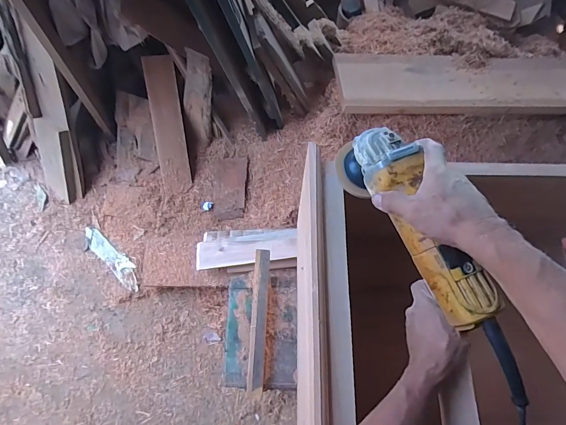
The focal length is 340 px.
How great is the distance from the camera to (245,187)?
138.1 cm

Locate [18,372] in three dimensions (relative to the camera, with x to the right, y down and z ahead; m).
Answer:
(-0.947, 0.573, 1.233)

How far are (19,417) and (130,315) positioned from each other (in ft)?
1.623

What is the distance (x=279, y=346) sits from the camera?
83.7 cm

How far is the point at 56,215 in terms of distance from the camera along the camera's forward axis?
1.386 meters

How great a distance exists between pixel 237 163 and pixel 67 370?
979mm

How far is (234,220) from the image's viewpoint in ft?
4.446

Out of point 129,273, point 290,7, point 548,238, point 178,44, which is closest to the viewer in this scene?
point 548,238

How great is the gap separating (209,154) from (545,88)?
4.087 ft

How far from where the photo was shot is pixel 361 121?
1.187 m

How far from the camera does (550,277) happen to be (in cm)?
28.9

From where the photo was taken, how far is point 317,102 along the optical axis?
4.384 ft

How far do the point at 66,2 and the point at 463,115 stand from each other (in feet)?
4.182

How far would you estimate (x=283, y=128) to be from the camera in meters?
1.316

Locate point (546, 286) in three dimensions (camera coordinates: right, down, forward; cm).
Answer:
(21.9, 6.2, 28.6)

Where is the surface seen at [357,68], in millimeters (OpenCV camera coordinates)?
(256, -496, 1190)

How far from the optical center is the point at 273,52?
1.022 metres

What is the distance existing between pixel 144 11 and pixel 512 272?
47.26 inches

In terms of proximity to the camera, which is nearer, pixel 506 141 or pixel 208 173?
pixel 506 141

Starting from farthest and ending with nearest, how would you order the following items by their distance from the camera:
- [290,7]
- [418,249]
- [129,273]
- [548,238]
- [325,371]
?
[290,7]
[129,273]
[548,238]
[325,371]
[418,249]

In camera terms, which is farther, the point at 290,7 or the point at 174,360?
the point at 290,7

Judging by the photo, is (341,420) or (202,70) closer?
(341,420)

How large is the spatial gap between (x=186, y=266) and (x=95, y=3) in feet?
2.930
